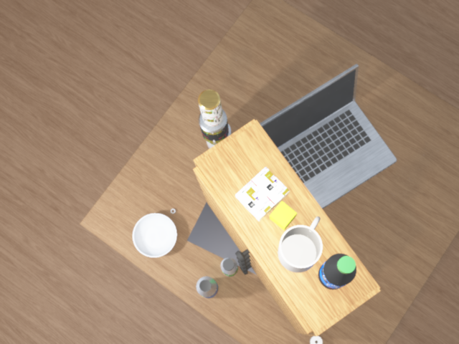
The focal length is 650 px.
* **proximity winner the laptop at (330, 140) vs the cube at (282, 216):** the cube
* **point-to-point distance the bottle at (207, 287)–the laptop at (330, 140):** 0.55 m
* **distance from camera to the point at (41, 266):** 2.55 m
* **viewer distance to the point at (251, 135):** 1.43 m
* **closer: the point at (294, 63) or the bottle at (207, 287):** the bottle at (207, 287)
